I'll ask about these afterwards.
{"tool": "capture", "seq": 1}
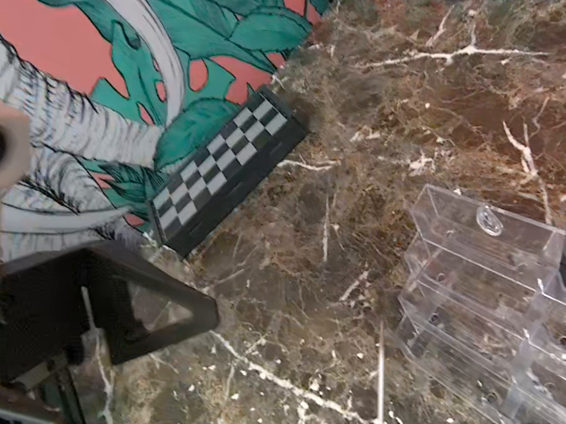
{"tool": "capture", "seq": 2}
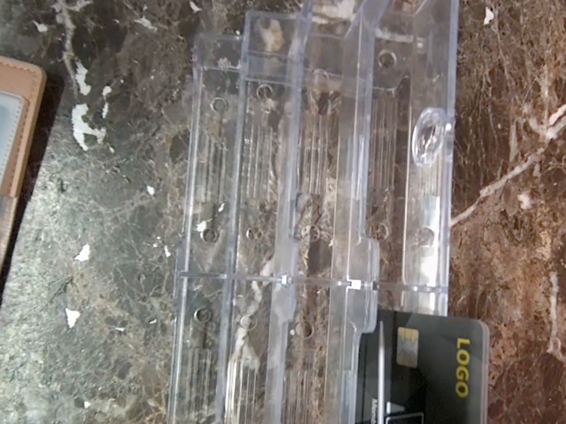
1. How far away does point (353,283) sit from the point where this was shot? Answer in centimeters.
About 14.9 cm
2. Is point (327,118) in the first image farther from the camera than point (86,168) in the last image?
Yes
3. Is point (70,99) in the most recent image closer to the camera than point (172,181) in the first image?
Yes
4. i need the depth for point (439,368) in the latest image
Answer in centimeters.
About 11.7 cm
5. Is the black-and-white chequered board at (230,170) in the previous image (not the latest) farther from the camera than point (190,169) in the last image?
Yes
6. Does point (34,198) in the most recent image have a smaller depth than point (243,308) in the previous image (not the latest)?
Yes
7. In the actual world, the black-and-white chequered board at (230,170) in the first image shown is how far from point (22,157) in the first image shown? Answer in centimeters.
About 40.3 cm
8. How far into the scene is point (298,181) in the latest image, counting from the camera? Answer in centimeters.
About 22.9 cm
